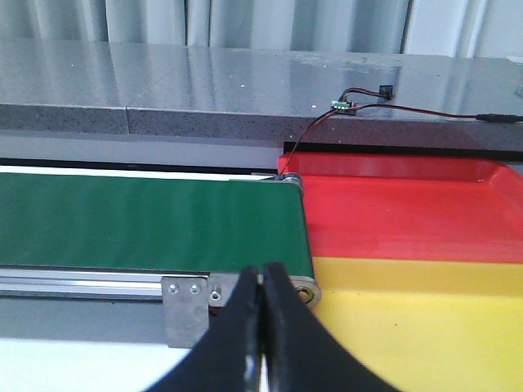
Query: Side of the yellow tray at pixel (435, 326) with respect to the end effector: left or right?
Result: right
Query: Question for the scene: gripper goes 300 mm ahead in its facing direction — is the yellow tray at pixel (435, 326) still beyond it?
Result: no
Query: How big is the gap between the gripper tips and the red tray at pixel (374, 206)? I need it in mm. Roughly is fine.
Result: 434
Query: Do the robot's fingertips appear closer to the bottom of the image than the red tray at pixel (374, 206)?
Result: yes
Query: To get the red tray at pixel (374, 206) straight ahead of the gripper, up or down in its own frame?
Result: down
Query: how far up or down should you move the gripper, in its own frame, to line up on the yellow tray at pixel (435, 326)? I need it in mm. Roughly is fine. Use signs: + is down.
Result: 157
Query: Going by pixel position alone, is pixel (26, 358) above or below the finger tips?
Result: below
